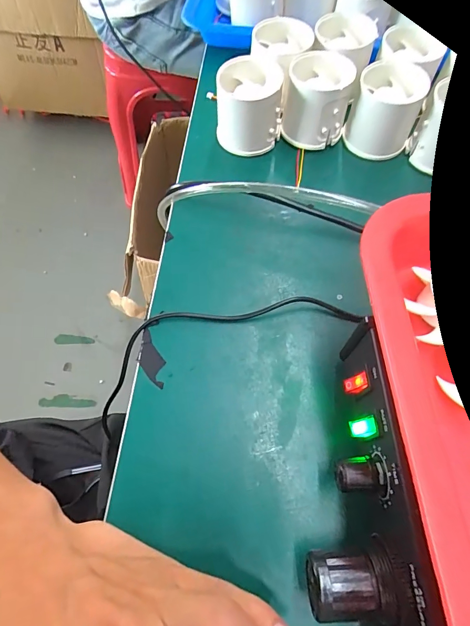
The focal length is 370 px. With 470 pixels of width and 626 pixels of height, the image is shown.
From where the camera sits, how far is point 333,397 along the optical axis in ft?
0.77

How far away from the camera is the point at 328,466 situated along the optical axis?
219mm

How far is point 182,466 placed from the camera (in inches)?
8.64

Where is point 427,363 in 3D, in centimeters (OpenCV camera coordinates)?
(8.8, 2.3, 17.2)

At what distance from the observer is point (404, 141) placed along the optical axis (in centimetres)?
31.5

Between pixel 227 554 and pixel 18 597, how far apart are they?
9.8 cm

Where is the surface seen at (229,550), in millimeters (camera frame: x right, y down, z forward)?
(-3, 128, 202)

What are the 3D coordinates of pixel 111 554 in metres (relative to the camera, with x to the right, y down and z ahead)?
(-0.060, 0.117, 0.181)

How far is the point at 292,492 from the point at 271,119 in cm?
27.5

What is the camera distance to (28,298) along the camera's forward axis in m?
1.05

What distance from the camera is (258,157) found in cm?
32.6

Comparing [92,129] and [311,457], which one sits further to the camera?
[92,129]

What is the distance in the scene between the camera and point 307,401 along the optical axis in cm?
23.5

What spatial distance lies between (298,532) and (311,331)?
120mm

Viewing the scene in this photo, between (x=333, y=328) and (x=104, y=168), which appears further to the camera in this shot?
(x=104, y=168)

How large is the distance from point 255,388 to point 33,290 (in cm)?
100.7

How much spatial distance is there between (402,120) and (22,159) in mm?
1485

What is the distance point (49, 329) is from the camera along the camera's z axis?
3.386ft

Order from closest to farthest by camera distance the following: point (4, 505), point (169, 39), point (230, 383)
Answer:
point (4, 505), point (230, 383), point (169, 39)

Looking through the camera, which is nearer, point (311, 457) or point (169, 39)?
point (311, 457)

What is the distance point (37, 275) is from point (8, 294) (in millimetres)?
90

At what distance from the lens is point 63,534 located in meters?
0.19

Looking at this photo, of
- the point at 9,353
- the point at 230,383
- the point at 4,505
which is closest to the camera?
the point at 4,505
